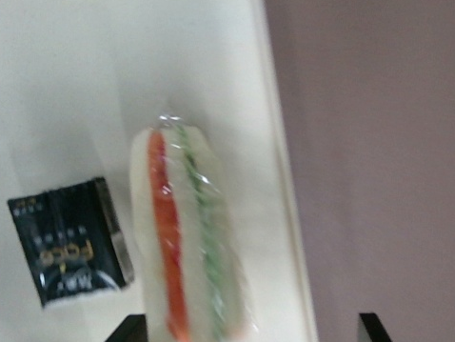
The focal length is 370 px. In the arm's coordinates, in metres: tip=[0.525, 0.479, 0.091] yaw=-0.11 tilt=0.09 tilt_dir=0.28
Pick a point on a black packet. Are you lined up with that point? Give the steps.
Black packet: at (69, 230)
Going straight down, the gripper lands at: (254, 252)
Error right in the picture ≈ -0.112 m
Error up in the picture ≈ 0.026 m
Picture right, in the arm's axes = (cos(yaw), sin(yaw)) = (cos(-0.11), sin(-0.11)) = (0.994, -0.110)
Picture up, in the arm's axes = (-sin(yaw), cos(yaw)) = (0.110, 0.994)
Move = error right × picture right + error up × picture up = -0.112 × (0.994, -0.110) + 0.026 × (0.110, 0.994) = (-0.108, 0.038) m
Goal = tip + move = (0.525, 0.479) + (-0.108, 0.038) = (0.417, 0.517) m
Distance to move = √((-0.108)² + 0.038²) = 0.114 m
Lined up (within 0.02 m)? 0.114 ≥ 0.02, so no
